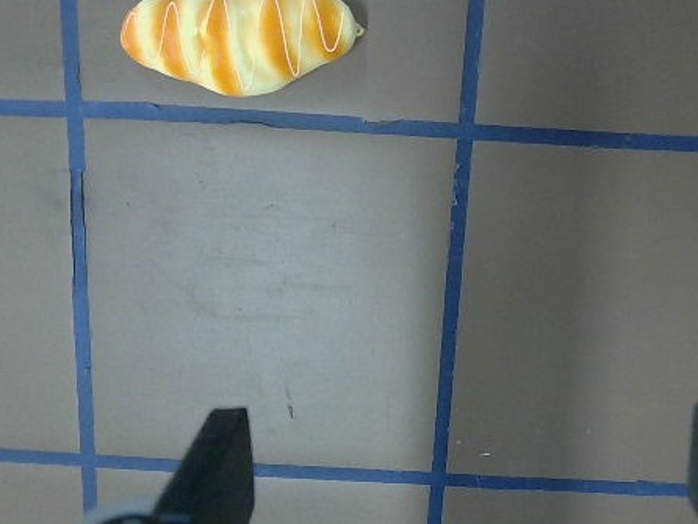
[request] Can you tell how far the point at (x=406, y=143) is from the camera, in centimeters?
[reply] 45.1
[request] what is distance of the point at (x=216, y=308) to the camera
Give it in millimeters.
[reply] 491
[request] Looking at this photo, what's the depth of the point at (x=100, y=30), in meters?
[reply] 0.452
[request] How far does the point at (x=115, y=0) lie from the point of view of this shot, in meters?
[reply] 0.446
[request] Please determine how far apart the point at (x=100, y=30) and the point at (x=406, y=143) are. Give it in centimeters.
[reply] 19.5
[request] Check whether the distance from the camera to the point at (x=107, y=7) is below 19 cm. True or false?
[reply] false
